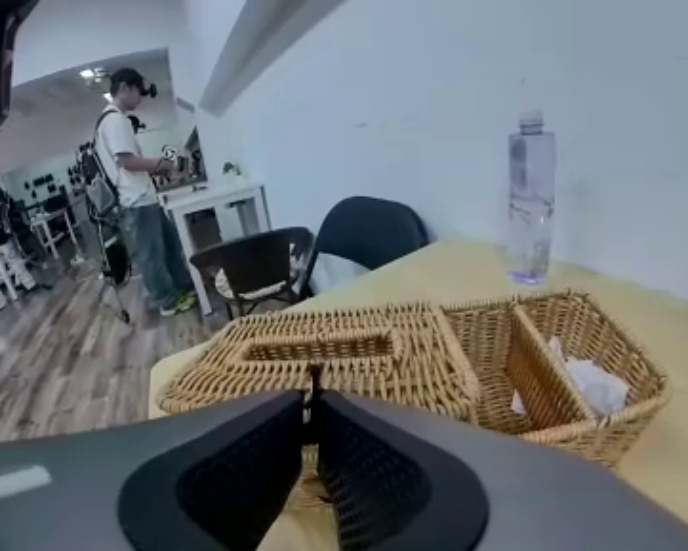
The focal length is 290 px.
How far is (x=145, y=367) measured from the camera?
1.324m

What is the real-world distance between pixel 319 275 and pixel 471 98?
3.360ft

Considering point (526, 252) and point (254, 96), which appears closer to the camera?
point (526, 252)

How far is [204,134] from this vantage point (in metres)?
2.358

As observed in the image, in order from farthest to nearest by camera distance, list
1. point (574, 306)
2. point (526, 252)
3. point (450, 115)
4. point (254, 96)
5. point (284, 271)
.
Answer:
point (254, 96) → point (284, 271) → point (450, 115) → point (526, 252) → point (574, 306)

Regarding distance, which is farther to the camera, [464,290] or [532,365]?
[464,290]

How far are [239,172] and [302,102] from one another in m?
1.160

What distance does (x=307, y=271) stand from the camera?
95.1 cm

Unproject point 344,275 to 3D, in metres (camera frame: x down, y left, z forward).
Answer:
(0.000, -0.001, 1.121)

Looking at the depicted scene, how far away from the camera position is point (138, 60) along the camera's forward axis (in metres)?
1.914

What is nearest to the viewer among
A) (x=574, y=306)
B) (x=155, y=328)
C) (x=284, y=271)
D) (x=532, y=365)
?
(x=532, y=365)

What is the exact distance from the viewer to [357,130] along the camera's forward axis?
74.7 centimetres

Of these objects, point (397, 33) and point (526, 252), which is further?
point (397, 33)

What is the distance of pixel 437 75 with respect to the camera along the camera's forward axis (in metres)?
0.477

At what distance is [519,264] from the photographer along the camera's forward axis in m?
0.387

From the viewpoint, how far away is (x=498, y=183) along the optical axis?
0.470m

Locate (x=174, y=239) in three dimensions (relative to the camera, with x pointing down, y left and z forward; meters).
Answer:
(-0.233, 1.142, 1.721)

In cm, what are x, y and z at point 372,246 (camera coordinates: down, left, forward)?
(-7.3, -7.4, 73.4)

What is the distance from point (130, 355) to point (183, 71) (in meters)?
2.453

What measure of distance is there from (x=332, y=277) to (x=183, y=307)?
48.95 inches

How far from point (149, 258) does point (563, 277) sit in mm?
1983

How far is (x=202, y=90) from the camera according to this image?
1.700 metres

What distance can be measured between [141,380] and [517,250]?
1639 mm
